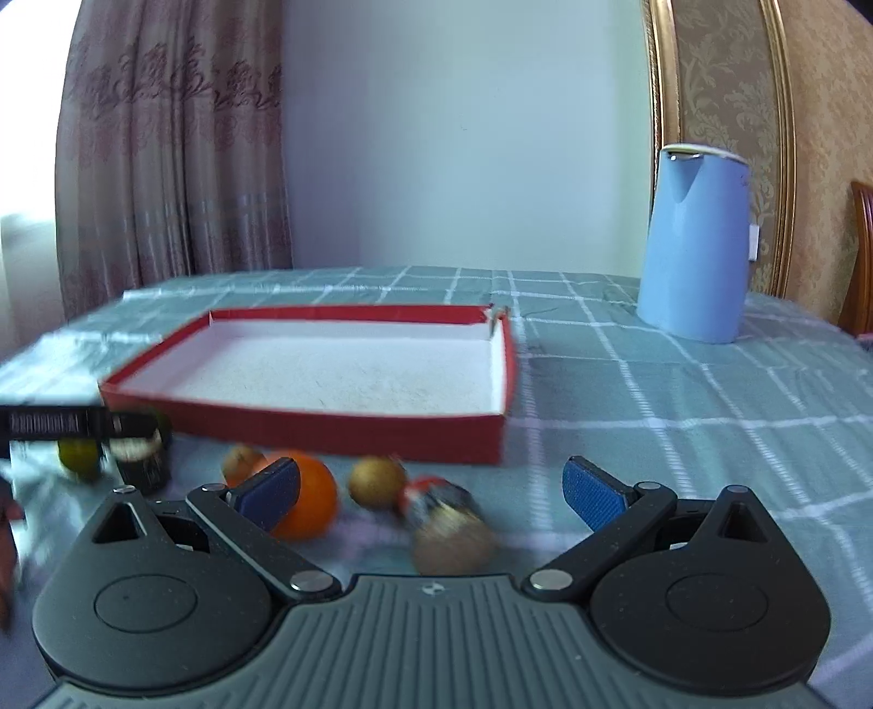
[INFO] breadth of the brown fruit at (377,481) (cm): 2.8
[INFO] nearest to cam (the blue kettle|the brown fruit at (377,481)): brown fruit
